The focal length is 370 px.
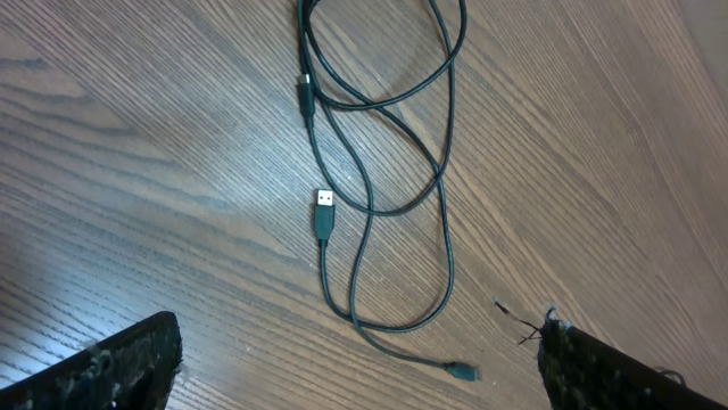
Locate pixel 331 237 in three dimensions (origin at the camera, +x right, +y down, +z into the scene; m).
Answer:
(-0.029, 0.027, 0.316)

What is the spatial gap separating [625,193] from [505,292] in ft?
0.711

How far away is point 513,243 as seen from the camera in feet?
1.304

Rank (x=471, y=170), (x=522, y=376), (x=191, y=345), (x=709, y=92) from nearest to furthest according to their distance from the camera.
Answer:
(x=191, y=345) → (x=471, y=170) → (x=522, y=376) → (x=709, y=92)

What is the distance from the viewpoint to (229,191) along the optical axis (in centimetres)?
28.0

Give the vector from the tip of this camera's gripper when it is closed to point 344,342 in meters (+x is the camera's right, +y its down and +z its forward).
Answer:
(-0.018, 0.089, 0.236)

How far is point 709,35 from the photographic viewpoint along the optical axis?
1.631 ft

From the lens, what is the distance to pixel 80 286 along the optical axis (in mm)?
249

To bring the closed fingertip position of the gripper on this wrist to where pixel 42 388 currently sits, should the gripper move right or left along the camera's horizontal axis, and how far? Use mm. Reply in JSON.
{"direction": "left", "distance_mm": 50}

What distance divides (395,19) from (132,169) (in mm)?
240

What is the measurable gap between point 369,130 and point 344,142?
0.026 m

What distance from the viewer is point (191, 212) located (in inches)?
10.69

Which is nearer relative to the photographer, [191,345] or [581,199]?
[191,345]

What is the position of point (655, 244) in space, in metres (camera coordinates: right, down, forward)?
(0.397, 0.053, 0.500)

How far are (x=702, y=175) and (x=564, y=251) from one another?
288mm

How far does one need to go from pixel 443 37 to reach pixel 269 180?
8.09 inches

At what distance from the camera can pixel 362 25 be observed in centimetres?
30.8

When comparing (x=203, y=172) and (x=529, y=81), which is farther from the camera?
(x=529, y=81)

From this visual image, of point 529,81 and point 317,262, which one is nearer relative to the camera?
point 317,262

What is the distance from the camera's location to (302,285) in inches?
12.23

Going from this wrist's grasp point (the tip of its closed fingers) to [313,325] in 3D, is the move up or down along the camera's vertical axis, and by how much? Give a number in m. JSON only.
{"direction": "down", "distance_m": 0.069}

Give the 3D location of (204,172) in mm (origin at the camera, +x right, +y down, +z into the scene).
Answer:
(-119, -24, 272)

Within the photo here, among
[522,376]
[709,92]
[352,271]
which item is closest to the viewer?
[352,271]

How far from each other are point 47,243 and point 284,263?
6.22 inches

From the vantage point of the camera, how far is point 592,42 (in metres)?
0.414

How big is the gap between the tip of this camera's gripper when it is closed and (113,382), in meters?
0.054

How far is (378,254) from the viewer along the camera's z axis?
33.5 cm
